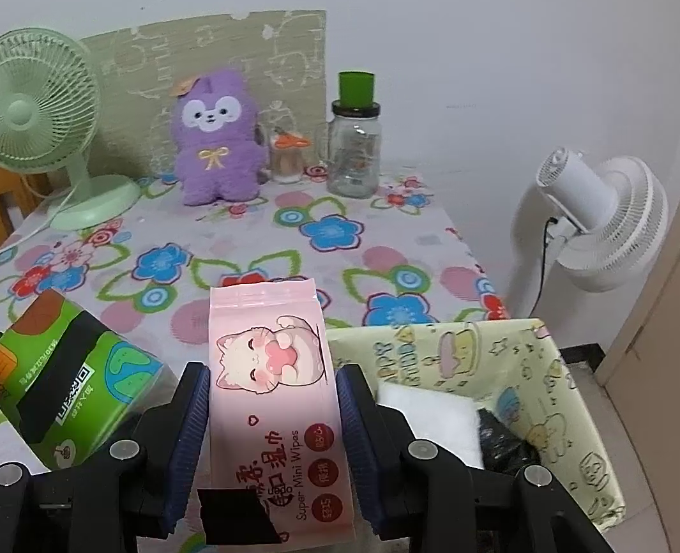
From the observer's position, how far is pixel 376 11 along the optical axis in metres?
0.547

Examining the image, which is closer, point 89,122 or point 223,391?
point 223,391

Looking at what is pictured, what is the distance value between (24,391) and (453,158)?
75.9 cm

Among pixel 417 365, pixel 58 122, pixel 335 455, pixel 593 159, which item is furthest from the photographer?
pixel 593 159

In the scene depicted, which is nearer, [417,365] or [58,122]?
[417,365]

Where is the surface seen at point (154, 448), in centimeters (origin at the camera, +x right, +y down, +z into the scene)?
(-3.9, 3.8, 7.3)

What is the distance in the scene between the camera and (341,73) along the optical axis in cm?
50.5

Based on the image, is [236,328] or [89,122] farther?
[89,122]

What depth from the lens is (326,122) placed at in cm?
65.7

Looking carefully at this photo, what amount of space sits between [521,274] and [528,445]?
0.798m

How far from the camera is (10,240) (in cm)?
47.2

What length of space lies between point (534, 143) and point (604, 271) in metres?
0.301

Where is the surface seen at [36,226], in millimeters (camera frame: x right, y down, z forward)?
(-495, -85, 505)

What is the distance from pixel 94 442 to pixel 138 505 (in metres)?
0.053

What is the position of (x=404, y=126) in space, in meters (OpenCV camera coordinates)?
(0.125, -0.270, 0.678)

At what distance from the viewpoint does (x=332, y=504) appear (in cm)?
9.8

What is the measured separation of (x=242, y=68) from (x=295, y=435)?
0.629 metres

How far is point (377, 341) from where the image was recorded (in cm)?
23.8

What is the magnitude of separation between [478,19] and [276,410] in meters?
0.727

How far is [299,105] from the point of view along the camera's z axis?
0.633 meters

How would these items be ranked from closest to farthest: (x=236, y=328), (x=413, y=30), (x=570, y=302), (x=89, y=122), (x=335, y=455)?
(x=335, y=455) → (x=236, y=328) → (x=89, y=122) → (x=413, y=30) → (x=570, y=302)

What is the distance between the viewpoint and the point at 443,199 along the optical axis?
2.545 ft

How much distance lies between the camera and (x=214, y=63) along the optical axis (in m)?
0.562
